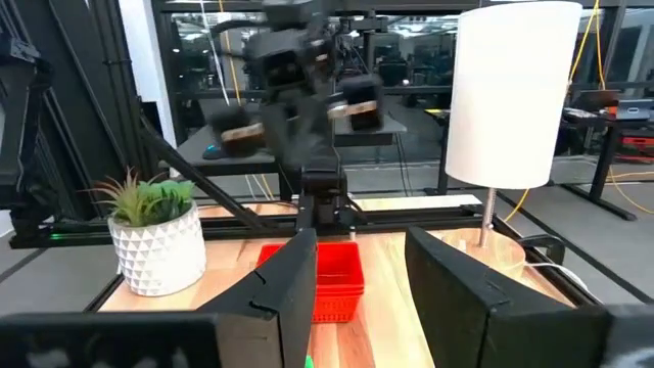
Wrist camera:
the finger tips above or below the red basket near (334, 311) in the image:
above
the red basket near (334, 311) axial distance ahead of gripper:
11 inches
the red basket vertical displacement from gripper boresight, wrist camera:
11 inches down
